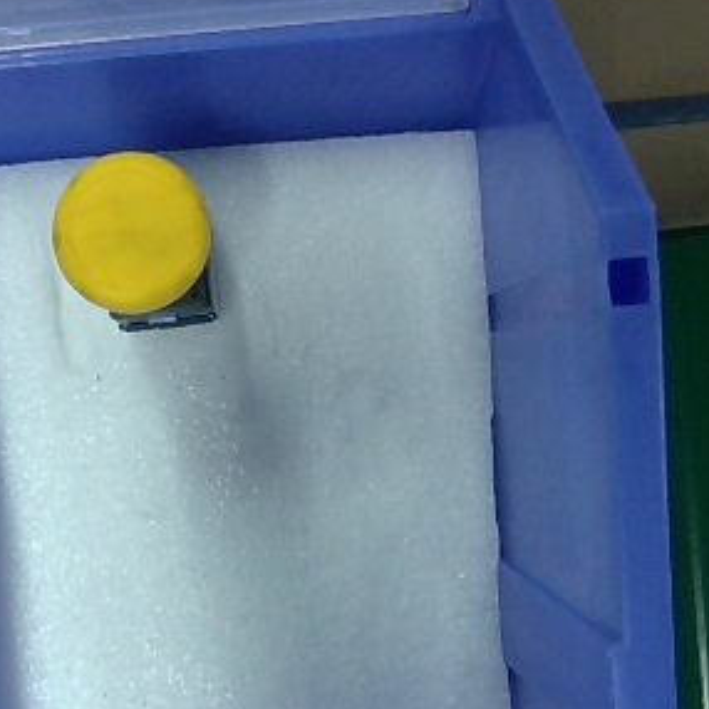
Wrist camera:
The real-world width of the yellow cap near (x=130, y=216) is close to 4 centimeters.
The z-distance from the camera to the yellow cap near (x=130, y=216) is 27 centimeters.
